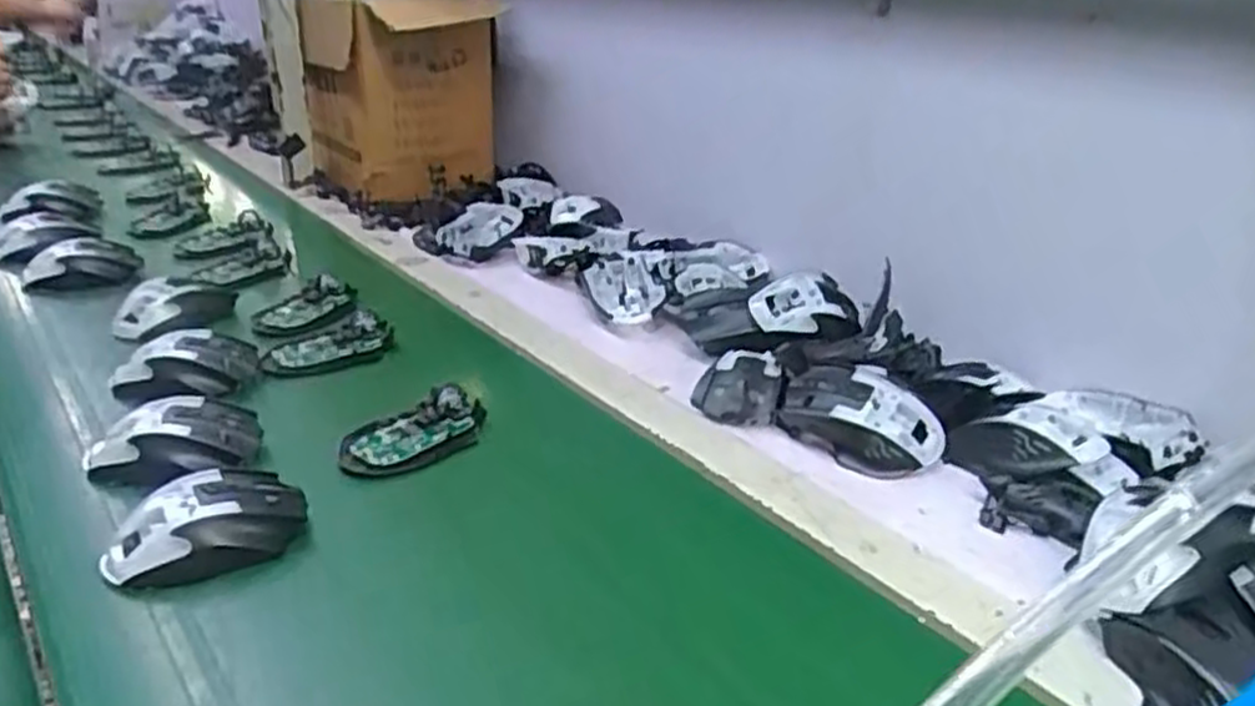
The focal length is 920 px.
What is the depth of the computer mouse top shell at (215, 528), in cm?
56.9
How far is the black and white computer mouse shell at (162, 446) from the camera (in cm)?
65.3
